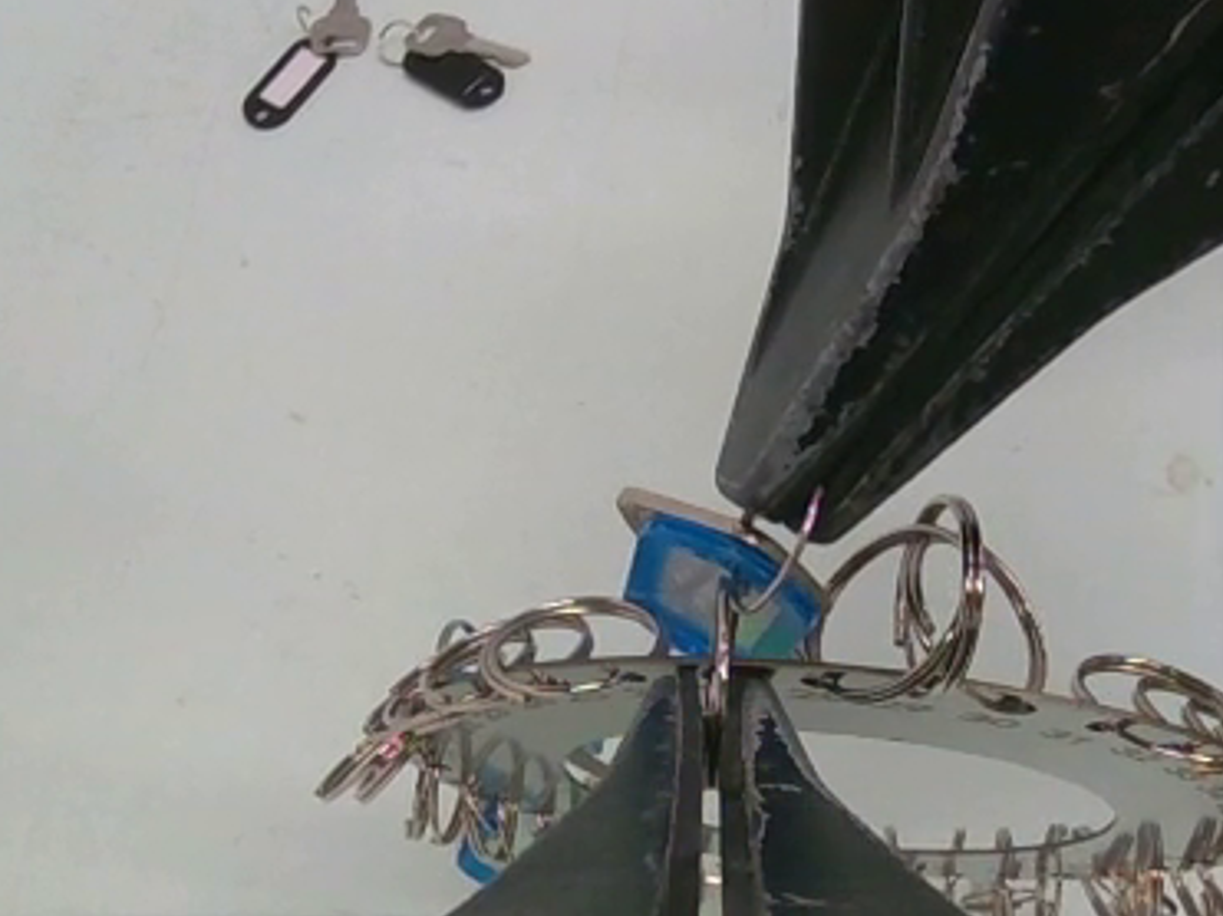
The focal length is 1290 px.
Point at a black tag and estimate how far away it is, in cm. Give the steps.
Pixel: (463, 77)
Edges: (412, 77), (501, 82)
Apparent size = sqrt((501 - 412)**2 + (82 - 77)**2) = 89 px
Physical size ~ 3.7 cm
Depth = focal length * physical size / apparent size = 1290 * 3.7 / 89 = 53.6 cm
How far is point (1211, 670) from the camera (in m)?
0.389
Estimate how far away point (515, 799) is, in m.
0.200
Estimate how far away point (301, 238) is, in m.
0.500
